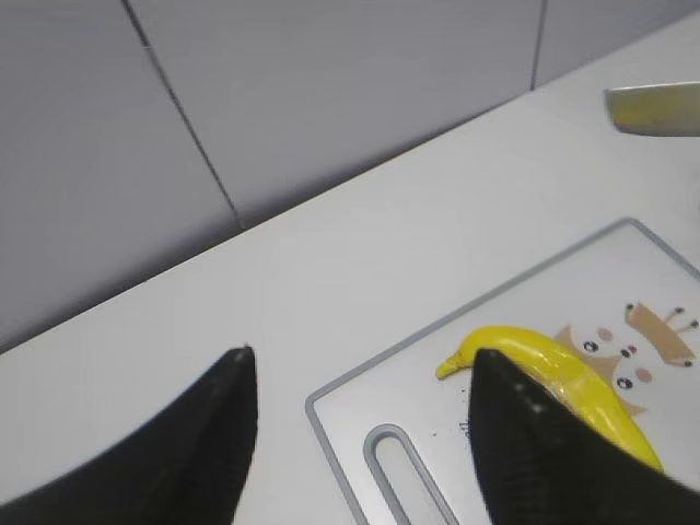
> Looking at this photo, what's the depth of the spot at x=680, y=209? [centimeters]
53.7
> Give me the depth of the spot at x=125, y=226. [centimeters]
57.2
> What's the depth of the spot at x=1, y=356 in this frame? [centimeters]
59.5
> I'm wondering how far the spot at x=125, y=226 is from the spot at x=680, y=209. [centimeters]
56.7
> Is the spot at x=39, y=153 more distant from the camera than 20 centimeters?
yes
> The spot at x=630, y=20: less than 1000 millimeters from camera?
yes
